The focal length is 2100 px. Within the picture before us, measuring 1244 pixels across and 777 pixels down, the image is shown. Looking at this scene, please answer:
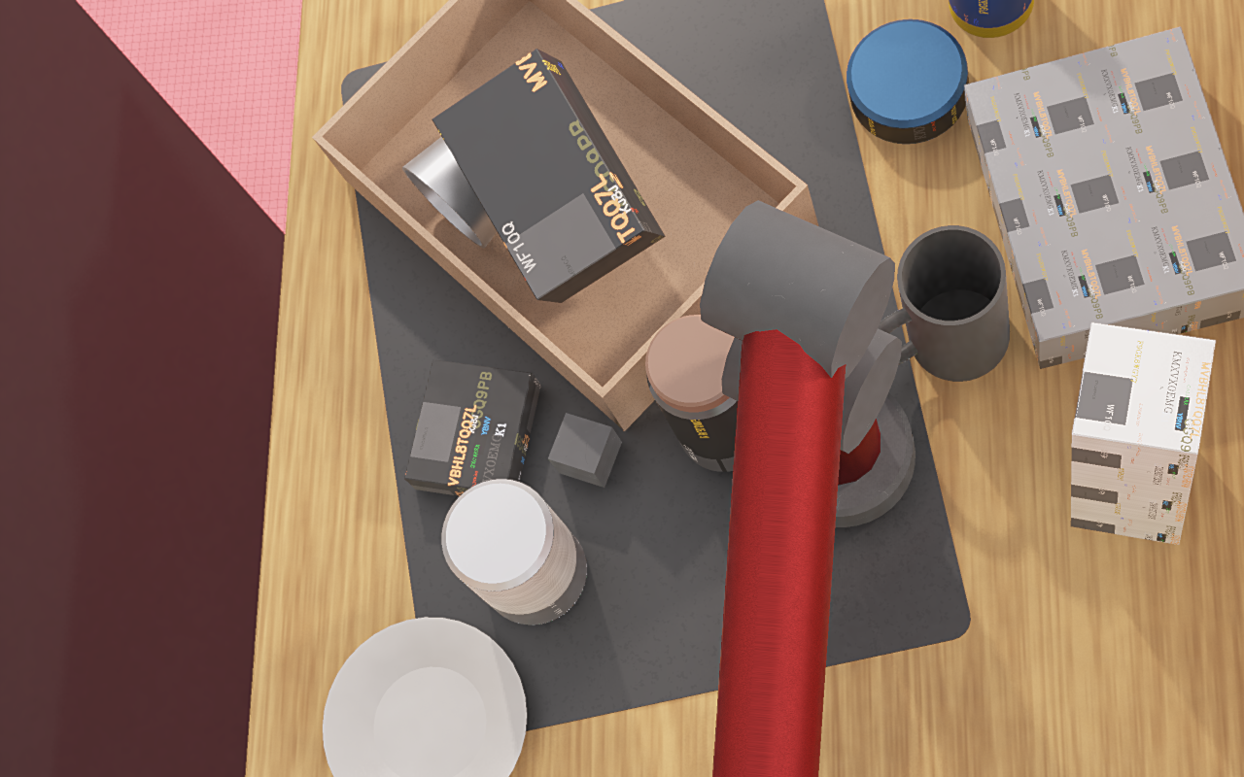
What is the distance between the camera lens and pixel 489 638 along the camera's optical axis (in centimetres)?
141.5

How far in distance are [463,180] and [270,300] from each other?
0.703m

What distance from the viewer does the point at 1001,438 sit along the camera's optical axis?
1.410 meters

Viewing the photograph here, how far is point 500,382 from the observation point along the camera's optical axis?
4.796 feet

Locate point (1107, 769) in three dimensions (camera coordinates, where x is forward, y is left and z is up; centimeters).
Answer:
(132.8, -30.8, -24.2)

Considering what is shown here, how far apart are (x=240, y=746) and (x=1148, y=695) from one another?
95.9 centimetres

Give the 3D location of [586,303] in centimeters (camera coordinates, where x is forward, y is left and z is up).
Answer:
(149.6, 2.5, 6.1)

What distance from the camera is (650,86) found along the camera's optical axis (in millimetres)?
1508

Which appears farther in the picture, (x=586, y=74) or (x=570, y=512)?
(x=586, y=74)

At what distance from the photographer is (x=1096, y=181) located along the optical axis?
1395 mm

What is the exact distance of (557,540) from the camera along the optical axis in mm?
1347

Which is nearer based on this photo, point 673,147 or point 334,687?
point 334,687

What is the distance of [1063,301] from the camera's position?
1.373 metres

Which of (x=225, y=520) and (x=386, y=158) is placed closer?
(x=386, y=158)

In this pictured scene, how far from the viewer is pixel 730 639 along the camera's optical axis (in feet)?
3.711

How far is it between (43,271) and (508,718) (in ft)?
1.767

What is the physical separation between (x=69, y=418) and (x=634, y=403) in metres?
0.498
